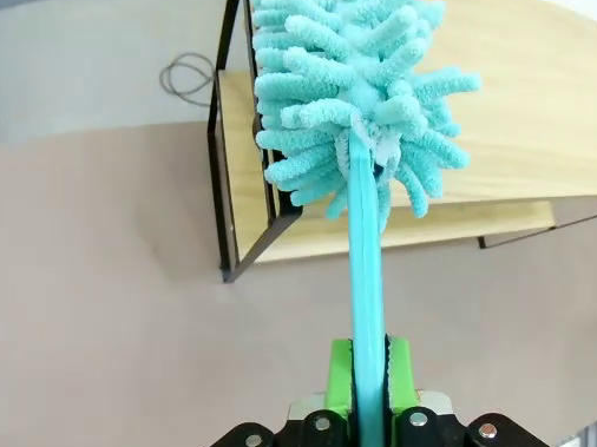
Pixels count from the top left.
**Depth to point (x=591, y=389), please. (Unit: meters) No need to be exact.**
0.65 m

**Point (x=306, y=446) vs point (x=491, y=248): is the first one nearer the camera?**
yes

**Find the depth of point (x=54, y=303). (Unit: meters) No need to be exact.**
0.47 m

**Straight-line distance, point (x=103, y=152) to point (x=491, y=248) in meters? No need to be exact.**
0.60 m

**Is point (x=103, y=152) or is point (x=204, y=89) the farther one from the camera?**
point (x=204, y=89)

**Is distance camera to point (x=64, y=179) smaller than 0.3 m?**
no

